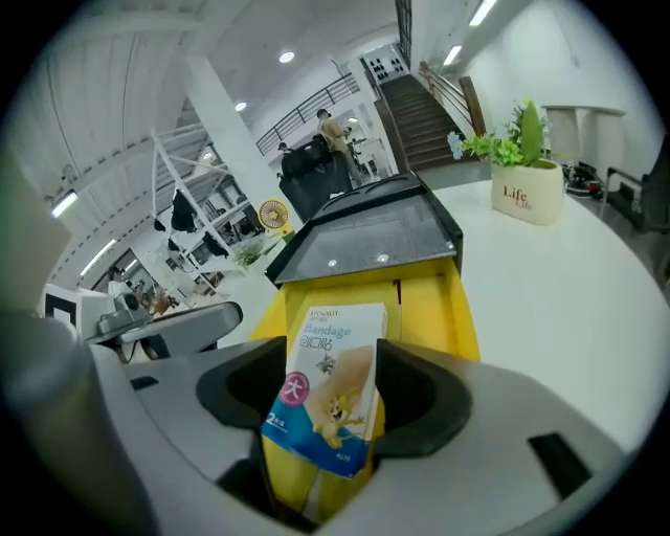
Q1. For my depth test, please say which of point <306, 132> and point <445, 140> is the farther object.
A1. point <306, 132>

Q2. how far away is point <347, 181> from the camera in this shot
[centimeters] A rough figure will do. Just the number.
A2. 104

Q3. Give the 3D distance separating point <445, 140> and point <306, 132>. [centimeters] A rough figure will do. Just the number.
A3. 580

Q4. For this image, determine the depth of point <290, 171>. [centimeters] A rough figure will do. Just the number.
A4. 100

Q5. distance point <369, 203> and point <314, 131>
[centimeters] A rough figure will do. Just the number.
A5. 756

Q6. From the camera's point of view, which is nearer: point <337, 207> or point <314, 131>?
A6. point <337, 207>

